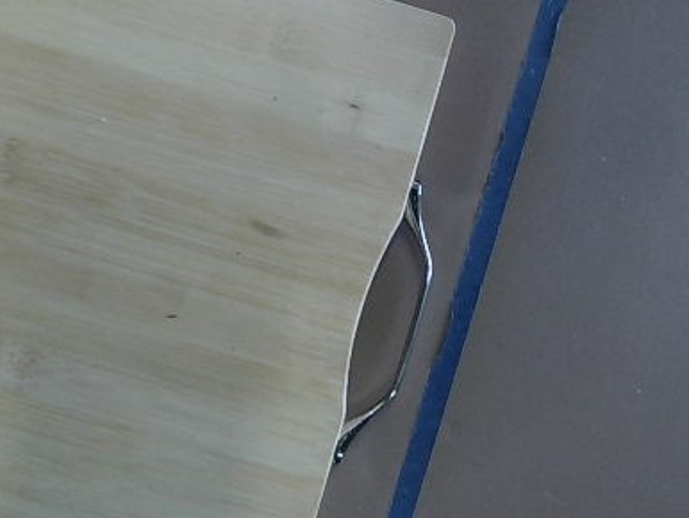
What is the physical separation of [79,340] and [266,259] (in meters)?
0.079

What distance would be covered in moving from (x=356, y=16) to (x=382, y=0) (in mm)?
12

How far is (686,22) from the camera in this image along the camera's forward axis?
1.069ft

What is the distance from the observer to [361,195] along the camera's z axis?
0.322m

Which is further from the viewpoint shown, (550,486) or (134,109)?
(550,486)

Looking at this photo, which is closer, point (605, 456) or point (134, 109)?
point (134, 109)

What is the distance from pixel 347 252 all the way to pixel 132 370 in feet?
0.313

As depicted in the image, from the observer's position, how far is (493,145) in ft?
1.089

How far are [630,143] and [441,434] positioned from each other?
0.467ft

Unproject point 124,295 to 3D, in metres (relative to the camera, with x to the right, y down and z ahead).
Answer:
(-0.086, 0.014, 0.327)

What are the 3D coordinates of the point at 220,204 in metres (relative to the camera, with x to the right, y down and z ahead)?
(-0.048, -0.021, 0.324)

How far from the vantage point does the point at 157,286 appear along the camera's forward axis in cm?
32.6

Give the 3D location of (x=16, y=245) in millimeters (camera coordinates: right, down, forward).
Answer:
(-127, -5, 326)

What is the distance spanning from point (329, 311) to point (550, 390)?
0.098 metres

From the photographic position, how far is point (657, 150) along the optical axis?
331mm

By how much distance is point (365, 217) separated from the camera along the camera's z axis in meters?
0.323

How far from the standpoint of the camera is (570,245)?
0.335 metres

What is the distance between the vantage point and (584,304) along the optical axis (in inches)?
13.27

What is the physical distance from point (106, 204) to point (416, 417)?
0.150 metres

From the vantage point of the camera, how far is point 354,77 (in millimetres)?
319
